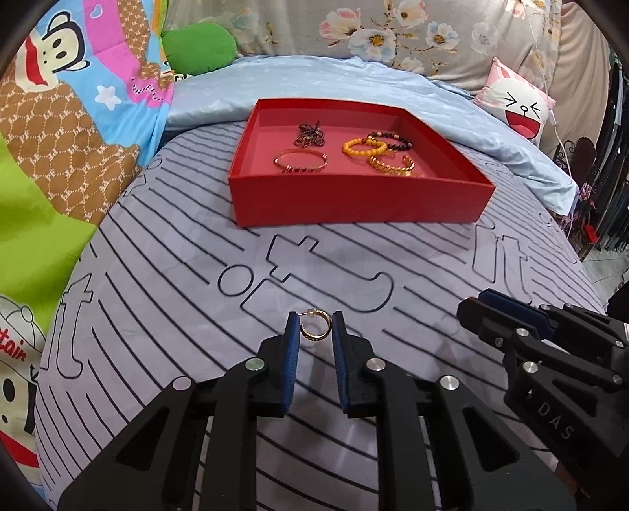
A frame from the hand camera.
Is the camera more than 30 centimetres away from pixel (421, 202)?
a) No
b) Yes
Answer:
a
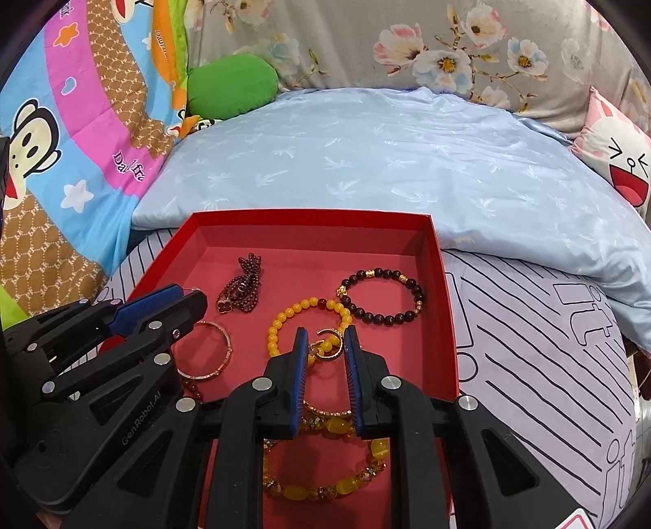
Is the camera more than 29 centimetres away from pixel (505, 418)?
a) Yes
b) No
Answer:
b
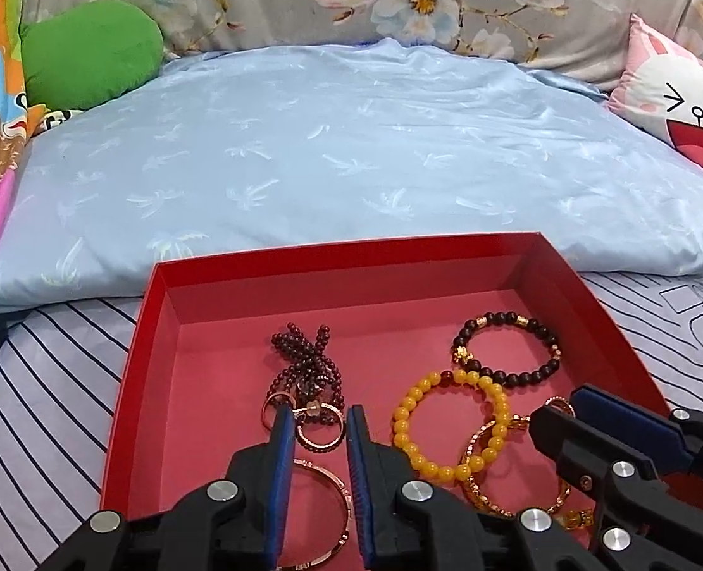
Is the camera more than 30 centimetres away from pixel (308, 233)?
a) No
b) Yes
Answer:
a
